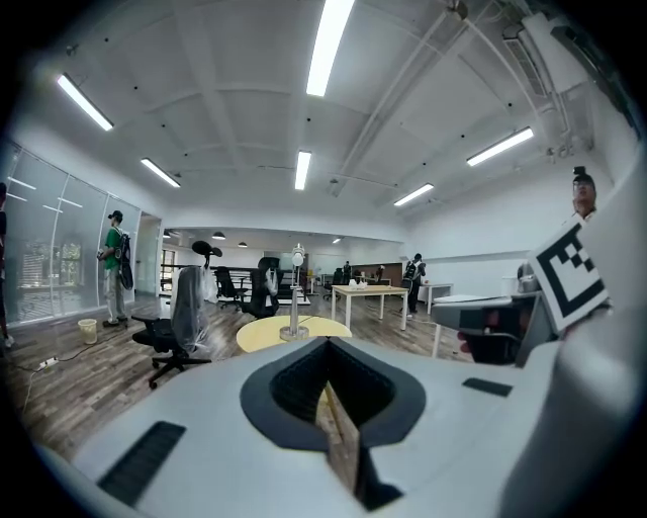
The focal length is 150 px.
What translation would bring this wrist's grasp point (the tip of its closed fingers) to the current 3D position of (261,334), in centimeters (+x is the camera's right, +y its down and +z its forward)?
(-34.7, 33.0, 60.6)

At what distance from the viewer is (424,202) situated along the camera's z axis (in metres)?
4.07

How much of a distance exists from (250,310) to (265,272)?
0.58 meters

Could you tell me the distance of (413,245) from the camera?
15.762 ft

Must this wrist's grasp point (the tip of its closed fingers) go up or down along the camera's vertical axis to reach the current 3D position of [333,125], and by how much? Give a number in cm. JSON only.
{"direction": "up", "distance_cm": 254.9}

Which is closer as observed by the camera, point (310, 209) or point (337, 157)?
point (337, 157)

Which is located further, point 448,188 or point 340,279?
point 340,279

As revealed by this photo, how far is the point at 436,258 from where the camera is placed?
402.6 centimetres

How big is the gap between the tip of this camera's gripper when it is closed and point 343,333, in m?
0.77

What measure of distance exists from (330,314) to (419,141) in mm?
4130

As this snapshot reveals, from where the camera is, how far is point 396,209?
503.3cm

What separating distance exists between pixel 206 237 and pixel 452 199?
8739 millimetres

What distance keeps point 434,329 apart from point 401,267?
335.9cm

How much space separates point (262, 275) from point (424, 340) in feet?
8.62

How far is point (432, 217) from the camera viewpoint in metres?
4.11

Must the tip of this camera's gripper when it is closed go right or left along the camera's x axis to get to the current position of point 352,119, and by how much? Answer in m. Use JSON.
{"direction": "right", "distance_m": 0.443}

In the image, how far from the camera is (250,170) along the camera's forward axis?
3.60 metres

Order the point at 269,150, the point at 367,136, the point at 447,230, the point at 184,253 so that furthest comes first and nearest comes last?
1. the point at 184,253
2. the point at 447,230
3. the point at 269,150
4. the point at 367,136

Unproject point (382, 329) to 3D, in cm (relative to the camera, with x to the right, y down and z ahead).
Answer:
(103.0, 127.0, 259.6)

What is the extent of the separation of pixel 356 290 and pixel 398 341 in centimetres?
103.3

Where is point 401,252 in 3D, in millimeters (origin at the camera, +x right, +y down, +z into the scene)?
(2777, -302, 5328)

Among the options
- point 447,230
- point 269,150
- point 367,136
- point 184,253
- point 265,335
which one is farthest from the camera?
point 184,253

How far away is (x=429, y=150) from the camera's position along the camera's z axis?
7.672 feet

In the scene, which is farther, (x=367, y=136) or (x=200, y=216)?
(x=200, y=216)

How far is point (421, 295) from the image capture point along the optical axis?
14.602 feet

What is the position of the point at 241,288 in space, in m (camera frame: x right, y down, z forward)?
(-2.231, 0.738, 3.658)

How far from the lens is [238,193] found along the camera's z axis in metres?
3.94
